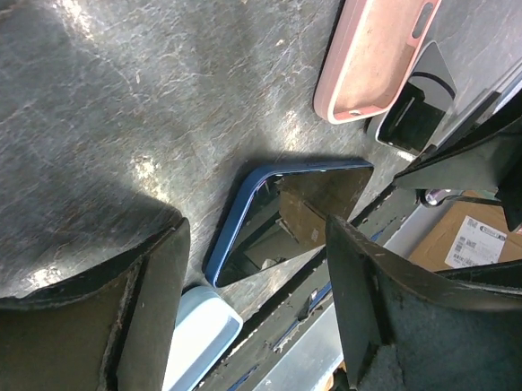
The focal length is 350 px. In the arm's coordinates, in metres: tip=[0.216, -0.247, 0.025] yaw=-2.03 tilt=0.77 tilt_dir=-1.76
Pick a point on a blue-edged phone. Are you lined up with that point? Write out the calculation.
Blue-edged phone: pixel (282, 204)
Going straight down, the gripper lands at: (232, 203)
Gap right in the picture ~ 0.030 m
Gap up in the picture ~ -0.018 m
Picture right, in the arm's axes = (cos(yaw), sin(yaw)) = (cos(-2.03), sin(-2.03)) = (-0.443, -0.896)
Picture up, in the arm's axes = (-sin(yaw), cos(yaw)) = (0.896, -0.443)
Move = gap right * picture right + gap up * picture up = 0.030 * (-0.443, -0.896) + (-0.018) * (0.896, -0.443) = (-0.029, -0.019) m
Goal = tip + move = (0.216, -0.247) + (-0.029, -0.019) = (0.187, -0.266) m
Length of the move = sqrt((-0.029)**2 + (-0.019)**2) = 0.035 m
Lined up (within 0.02 m)? 0.035 >= 0.02, so no
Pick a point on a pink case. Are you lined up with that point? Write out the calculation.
Pink case: pixel (374, 49)
Going straight down, the gripper lands at: (232, 203)
Gap right in the picture ~ 0.101 m
Gap up in the picture ~ 0.043 m
Picture right, in the arm's axes = (cos(yaw), sin(yaw)) = (cos(-2.03), sin(-2.03)) = (-0.443, -0.896)
Picture up, in the arm's axes = (-sin(yaw), cos(yaw)) = (0.896, -0.443)
Move = gap right * picture right + gap up * picture up = 0.101 * (-0.443, -0.896) + 0.043 * (0.896, -0.443) = (-0.006, -0.110) m
Goal = tip + move = (0.216, -0.247) + (-0.006, -0.110) = (0.210, -0.357) m
Length of the move = sqrt((-0.006)**2 + (-0.110)**2) = 0.110 m
Lined up (within 0.02 m)? 0.110 >= 0.02, so no
